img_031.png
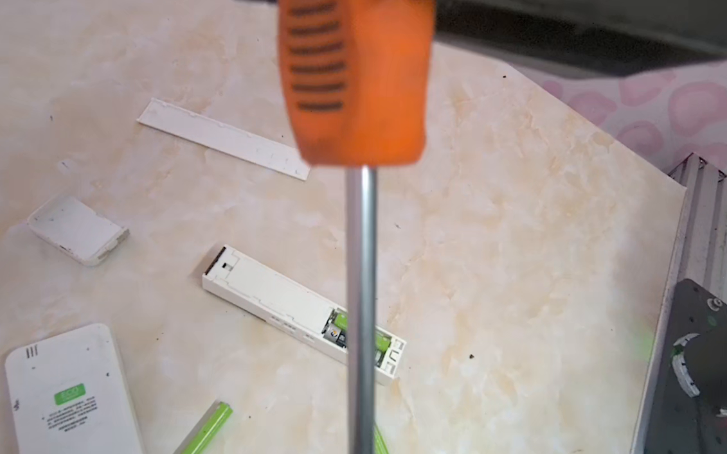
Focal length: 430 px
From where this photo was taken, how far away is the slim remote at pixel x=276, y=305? Roughly 12.1 in from the viewpoint.
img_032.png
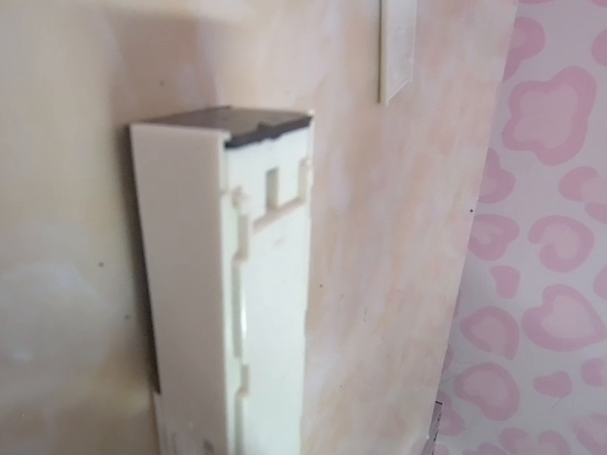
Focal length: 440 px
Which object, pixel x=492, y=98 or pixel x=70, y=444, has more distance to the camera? Pixel x=492, y=98 is the farther one.
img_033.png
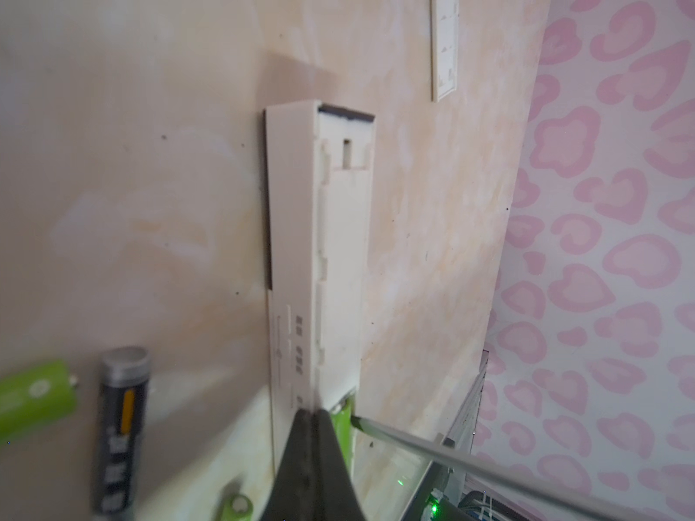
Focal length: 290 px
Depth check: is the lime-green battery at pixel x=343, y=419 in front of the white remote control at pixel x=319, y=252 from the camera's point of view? No
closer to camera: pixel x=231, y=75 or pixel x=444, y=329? Pixel x=231, y=75 is closer to the camera.
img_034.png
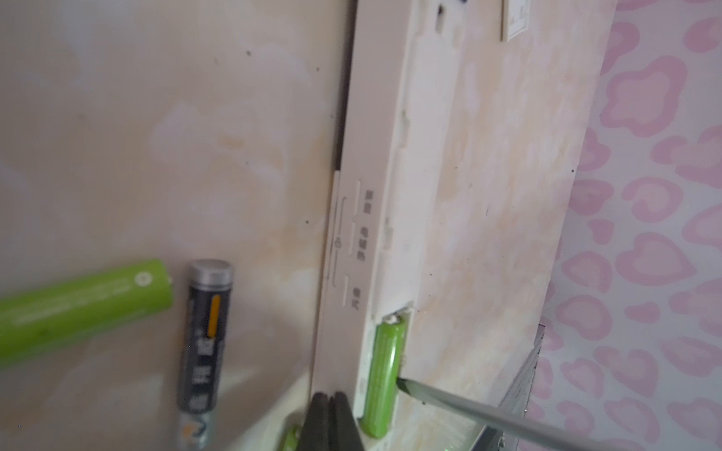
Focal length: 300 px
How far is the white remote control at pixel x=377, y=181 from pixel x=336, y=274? About 1.2 in, straight-line.
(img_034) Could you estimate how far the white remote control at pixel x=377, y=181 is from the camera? Maybe 3.5 in.
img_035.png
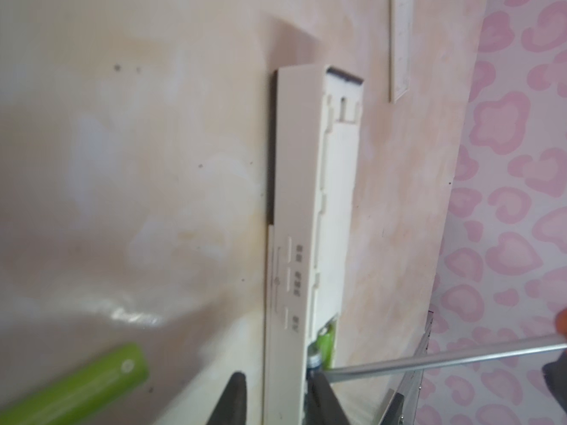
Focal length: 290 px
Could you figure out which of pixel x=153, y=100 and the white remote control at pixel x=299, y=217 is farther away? The white remote control at pixel x=299, y=217 is further.
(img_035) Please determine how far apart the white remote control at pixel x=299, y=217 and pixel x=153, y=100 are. Around 2.2 in, point to point.
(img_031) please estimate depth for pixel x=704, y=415 13.7 in, roughly.
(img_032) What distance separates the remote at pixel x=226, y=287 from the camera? The camera is 2.7 in from the remote at pixel x=226, y=287.
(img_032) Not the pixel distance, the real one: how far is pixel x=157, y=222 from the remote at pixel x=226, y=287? The distance is about 0.6 in.
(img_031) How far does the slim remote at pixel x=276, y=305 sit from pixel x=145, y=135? Just about 7.6 in.
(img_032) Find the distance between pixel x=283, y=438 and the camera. Approximately 3.7 in.
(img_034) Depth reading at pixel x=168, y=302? About 2.2 in from the camera.
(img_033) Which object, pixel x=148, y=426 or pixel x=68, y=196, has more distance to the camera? Pixel x=148, y=426 is the more distant one.
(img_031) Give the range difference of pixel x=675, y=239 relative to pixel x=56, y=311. Roughly 7.3 in farther from the camera.
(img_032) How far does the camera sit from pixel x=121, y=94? 2.8 in from the camera.
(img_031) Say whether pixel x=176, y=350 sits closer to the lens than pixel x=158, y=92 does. Yes
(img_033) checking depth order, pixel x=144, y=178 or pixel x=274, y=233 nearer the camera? Pixel x=144, y=178 is closer.
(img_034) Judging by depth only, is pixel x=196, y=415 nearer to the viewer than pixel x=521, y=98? Yes
